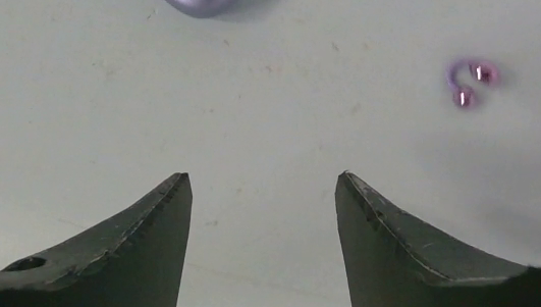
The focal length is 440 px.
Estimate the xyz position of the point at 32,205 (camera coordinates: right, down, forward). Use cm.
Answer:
(-14.5, 3.1, 26.4)

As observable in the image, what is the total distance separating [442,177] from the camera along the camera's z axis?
269mm

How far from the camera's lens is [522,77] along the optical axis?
25.9cm

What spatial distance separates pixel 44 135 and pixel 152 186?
0.230 feet

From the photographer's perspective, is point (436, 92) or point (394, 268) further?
point (436, 92)

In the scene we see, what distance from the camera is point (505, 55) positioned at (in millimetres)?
256

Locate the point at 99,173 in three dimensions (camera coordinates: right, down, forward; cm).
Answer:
(-10.3, 1.2, 26.1)

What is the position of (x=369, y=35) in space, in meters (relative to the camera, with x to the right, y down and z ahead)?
(0.057, -0.069, 0.252)

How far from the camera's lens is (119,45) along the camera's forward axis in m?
0.25

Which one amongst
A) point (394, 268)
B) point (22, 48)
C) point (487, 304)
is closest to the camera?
point (487, 304)

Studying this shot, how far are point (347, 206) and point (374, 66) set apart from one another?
0.15 meters

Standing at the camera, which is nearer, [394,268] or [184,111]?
[394,268]

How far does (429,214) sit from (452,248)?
0.20 meters

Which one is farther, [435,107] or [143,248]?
[435,107]

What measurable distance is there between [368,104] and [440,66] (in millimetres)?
48

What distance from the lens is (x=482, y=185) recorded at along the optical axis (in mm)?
270

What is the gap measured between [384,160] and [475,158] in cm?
5.6

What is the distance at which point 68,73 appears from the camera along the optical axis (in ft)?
0.82

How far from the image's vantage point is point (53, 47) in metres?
0.25

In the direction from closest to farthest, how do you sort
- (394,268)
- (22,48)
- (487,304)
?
(487,304) → (394,268) → (22,48)

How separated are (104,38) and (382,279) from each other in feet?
0.70

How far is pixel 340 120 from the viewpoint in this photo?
10.25 inches

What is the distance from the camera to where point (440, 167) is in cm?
26.7
